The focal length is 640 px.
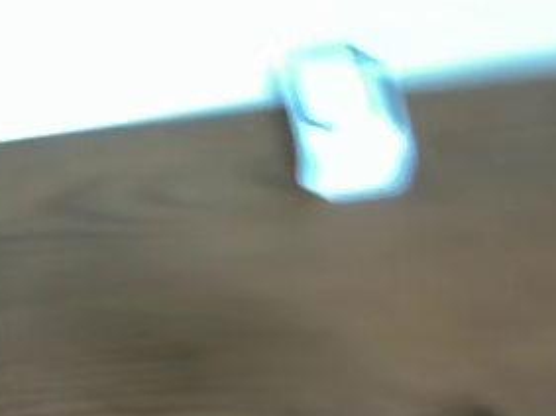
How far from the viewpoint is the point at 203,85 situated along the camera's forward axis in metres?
0.678

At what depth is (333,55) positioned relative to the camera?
0.624 metres

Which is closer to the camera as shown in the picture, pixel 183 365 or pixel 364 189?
pixel 183 365

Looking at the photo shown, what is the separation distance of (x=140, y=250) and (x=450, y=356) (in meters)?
0.277

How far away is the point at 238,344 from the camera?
515 millimetres

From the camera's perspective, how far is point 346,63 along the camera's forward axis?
2.036 feet

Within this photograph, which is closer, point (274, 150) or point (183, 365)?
point (183, 365)

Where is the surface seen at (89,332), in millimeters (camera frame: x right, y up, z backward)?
(-158, -104, -514)

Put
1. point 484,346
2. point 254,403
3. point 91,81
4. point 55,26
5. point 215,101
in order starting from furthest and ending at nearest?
point 215,101, point 91,81, point 55,26, point 484,346, point 254,403

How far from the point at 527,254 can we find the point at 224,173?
0.924 ft

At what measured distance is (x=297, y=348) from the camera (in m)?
0.517

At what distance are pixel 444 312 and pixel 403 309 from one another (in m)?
0.033

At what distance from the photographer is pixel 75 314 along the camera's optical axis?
1.713ft

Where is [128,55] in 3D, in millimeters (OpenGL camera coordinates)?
(-147, 148, -620)

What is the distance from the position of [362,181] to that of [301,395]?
21.9 cm

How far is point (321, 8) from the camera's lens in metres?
0.653

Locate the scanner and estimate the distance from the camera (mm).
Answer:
[348,120], 592 mm

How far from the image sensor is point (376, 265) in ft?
1.872
